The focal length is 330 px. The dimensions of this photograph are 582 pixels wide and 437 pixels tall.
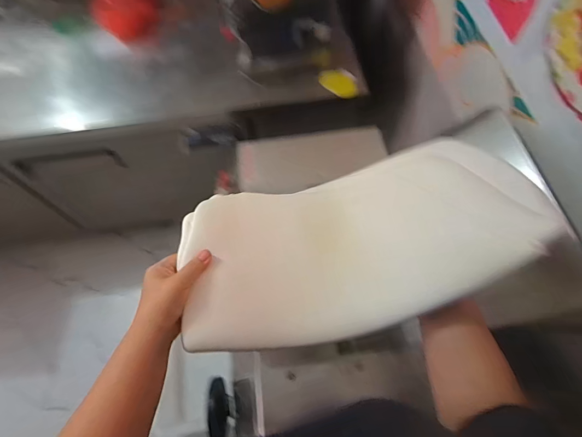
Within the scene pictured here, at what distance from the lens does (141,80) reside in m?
1.111

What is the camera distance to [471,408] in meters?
0.383

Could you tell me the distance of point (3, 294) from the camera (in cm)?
156.6

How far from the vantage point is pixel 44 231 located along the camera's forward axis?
1549mm

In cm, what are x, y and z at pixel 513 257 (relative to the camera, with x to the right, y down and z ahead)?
(24.1, 4.2, 36.1)

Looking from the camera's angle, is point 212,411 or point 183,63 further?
point 183,63

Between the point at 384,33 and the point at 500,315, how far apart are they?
0.984 meters

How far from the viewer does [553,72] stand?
1.663 ft

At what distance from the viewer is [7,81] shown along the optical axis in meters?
1.162

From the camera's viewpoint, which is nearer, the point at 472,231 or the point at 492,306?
the point at 472,231

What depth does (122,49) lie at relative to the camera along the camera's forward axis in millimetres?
1079

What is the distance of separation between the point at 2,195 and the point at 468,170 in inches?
70.44

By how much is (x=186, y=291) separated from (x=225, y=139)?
31.64 inches

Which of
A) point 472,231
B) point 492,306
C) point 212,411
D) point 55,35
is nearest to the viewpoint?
point 472,231

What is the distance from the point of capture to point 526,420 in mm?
643

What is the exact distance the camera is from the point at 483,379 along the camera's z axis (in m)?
0.389

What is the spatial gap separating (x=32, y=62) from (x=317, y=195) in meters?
1.256

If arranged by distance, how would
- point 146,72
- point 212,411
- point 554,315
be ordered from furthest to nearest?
point 146,72, point 212,411, point 554,315

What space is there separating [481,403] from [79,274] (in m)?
1.729

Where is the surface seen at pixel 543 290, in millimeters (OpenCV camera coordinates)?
(358, 102, 473)

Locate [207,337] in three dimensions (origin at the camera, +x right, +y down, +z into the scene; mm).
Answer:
(-101, 143, 403)

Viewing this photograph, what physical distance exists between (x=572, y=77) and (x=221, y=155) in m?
0.916

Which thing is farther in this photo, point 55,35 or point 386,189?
point 55,35
